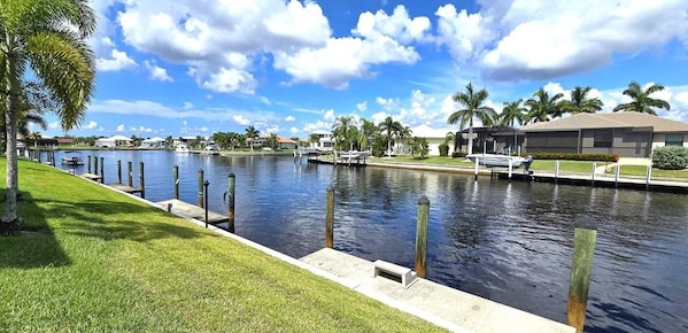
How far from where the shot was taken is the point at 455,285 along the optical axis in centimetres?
944

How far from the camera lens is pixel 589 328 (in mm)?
7272

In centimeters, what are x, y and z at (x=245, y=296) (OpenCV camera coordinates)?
(-141, 187, 478)

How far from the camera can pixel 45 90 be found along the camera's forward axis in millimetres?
7583

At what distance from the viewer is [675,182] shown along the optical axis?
1046 inches

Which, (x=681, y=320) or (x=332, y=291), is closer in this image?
(x=332, y=291)

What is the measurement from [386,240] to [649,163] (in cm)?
3723

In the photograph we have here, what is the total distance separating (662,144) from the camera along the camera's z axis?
37.3 meters

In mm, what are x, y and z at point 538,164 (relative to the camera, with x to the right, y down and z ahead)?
(22930, -189, 39877)

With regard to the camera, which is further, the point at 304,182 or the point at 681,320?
the point at 304,182

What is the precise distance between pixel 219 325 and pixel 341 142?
67.6 m

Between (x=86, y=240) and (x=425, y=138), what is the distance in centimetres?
5963

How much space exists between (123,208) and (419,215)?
9.82 meters

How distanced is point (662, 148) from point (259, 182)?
40001 mm

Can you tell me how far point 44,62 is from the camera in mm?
6784

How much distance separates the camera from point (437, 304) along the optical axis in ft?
22.7

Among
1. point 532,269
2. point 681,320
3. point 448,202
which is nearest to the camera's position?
point 681,320

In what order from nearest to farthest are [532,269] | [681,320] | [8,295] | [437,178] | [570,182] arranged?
[8,295] < [681,320] < [532,269] < [570,182] < [437,178]

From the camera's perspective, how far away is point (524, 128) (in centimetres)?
4869

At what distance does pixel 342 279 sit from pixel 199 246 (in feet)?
10.8

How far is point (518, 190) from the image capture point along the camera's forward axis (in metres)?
28.0

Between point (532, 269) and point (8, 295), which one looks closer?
point (8, 295)

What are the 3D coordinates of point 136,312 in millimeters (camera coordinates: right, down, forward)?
(-2412, 1700, 3866)
